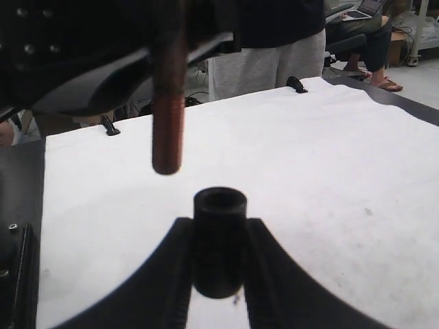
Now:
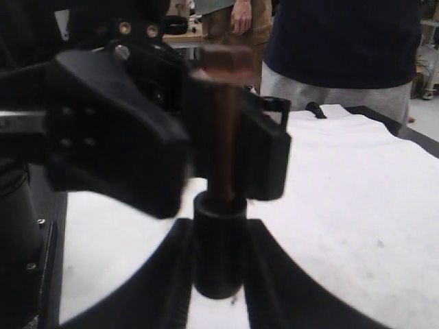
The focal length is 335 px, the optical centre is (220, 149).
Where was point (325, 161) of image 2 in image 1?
[308, 135]
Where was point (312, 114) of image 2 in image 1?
[292, 89]
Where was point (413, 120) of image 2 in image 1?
[401, 88]
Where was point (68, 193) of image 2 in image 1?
[44, 194]
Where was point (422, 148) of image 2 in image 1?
[405, 111]
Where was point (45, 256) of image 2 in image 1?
[19, 261]
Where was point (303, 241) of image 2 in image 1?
[289, 218]
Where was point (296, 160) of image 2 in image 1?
[279, 137]
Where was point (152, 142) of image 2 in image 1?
moved
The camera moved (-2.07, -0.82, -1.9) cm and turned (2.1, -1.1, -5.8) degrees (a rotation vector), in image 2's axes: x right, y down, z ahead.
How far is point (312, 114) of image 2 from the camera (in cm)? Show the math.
In image 1: (292, 89)
Lens distortion: small
With the camera's turn undone = (292, 89) rotated by (-2.1, 1.1, 5.8) degrees = (303, 109)
Parallax in x = 303 - 312 = -9 px, too small to triangulate
Estimated depth ≈ 77.0 cm
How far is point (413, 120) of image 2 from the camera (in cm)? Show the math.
In image 1: (401, 88)
Lens distortion: small
With the camera's turn undone = (401, 88) rotated by (-2.1, 1.1, 5.8) degrees = (413, 119)
Parallax in y = 119 - 120 = -1 px, too small to triangulate
Estimated depth ≈ 270.2 cm
